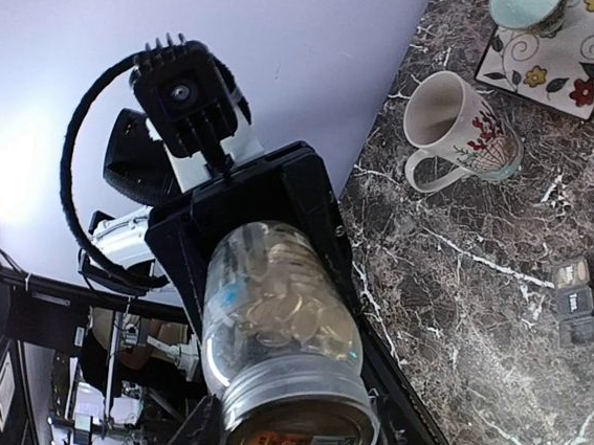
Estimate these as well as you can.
From the camera's viewpoint, the farther of the spot at x=129, y=0 and the spot at x=448, y=180 is the spot at x=129, y=0.
The spot at x=499, y=171 lies at roughly 0.380 m from the camera.
From the look of it, the spot at x=71, y=399 is 2.937 m from the camera.
A string stretched from the spot at x=22, y=146 to the spot at x=499, y=171 would measure 0.808 m.
